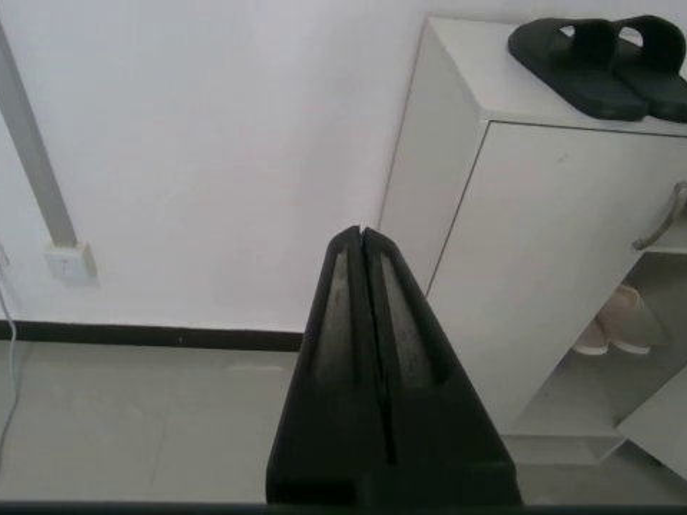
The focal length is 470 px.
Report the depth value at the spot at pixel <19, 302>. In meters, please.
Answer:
Approx. 0.880 meters.
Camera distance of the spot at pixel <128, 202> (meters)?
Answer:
Approx. 0.753 meters.
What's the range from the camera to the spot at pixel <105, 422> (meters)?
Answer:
Approx. 0.872 meters.
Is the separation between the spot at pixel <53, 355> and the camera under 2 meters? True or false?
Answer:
True.
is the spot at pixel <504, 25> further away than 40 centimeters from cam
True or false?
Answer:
True.
